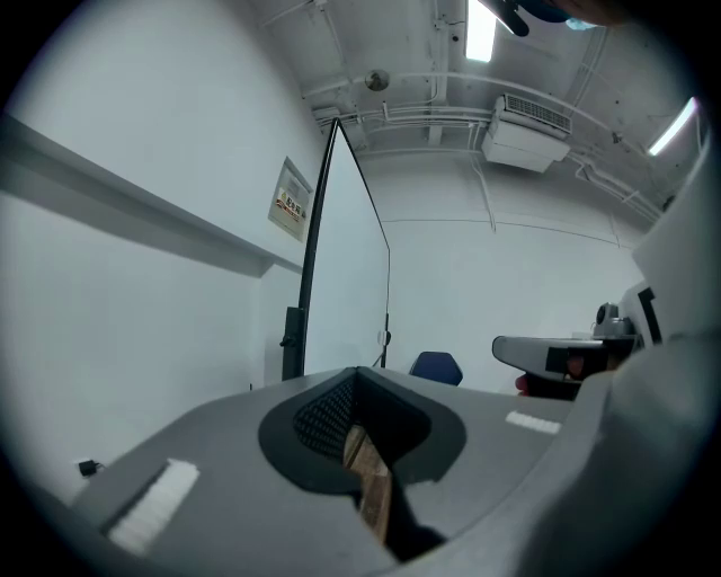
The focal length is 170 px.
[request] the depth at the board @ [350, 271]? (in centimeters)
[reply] ~54.4 cm
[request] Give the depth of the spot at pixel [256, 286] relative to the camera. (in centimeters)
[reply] ~105.5 cm
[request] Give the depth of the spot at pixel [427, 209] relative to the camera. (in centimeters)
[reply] ~171.8 cm
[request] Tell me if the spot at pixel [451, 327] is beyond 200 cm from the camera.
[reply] No
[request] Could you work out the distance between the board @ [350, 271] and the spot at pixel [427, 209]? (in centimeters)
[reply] ~162.8 cm
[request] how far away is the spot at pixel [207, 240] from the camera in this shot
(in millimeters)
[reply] ~683 mm
